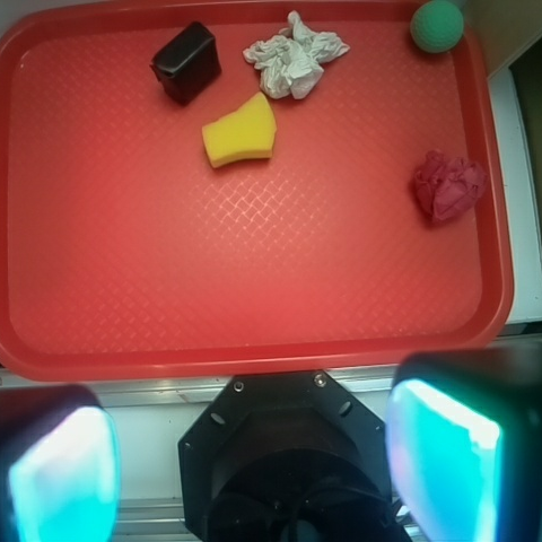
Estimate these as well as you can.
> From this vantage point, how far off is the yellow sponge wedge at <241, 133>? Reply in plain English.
Close to 26.4 cm.
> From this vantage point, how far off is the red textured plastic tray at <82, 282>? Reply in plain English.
Close to 28.3 cm.
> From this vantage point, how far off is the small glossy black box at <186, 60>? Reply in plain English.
Close to 25.6 cm.
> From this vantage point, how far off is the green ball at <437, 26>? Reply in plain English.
Close to 27.5 cm.
